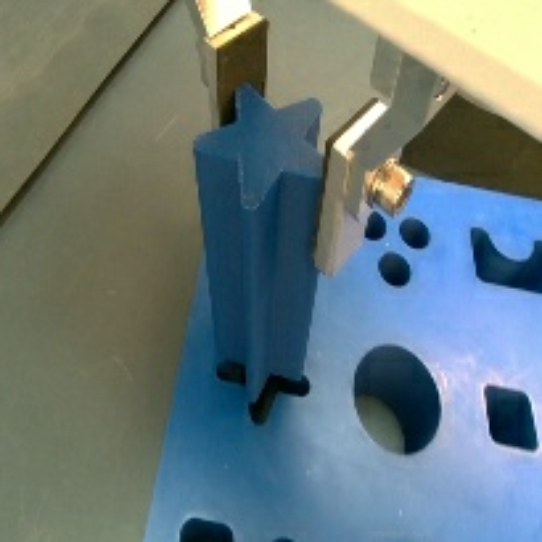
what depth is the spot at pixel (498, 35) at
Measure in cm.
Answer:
Around 6.6 cm.
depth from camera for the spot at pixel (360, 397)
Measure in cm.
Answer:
24.9 cm, roughly.
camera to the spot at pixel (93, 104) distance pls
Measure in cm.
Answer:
Looks like 35.4 cm.
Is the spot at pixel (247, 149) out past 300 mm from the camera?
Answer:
No
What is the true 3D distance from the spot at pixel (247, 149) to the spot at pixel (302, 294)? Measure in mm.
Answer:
Approximately 45 mm.
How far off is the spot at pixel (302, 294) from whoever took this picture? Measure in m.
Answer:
Looks like 0.148 m.
